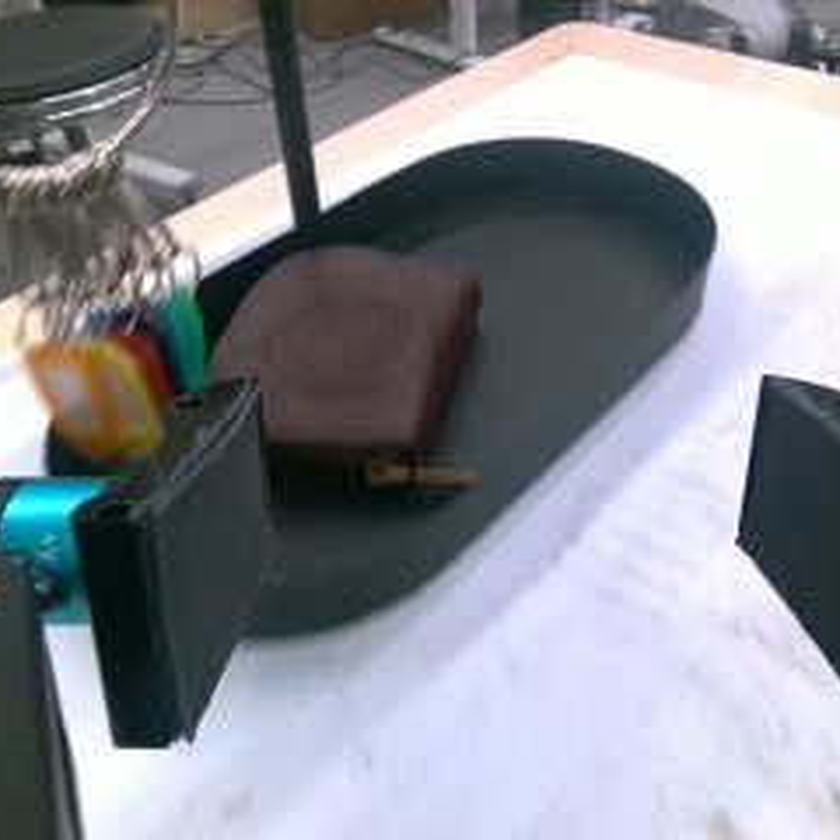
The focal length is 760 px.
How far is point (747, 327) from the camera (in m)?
0.320
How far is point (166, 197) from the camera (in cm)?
163.4
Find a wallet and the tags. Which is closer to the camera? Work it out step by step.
Wallet: at (355, 358), depth ≈ 27.3 cm
Tags: at (113, 358), depth ≈ 23.4 cm
Compare the depths: 23.4 < 27.3
Closer to the camera: tags
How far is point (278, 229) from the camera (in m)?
0.423
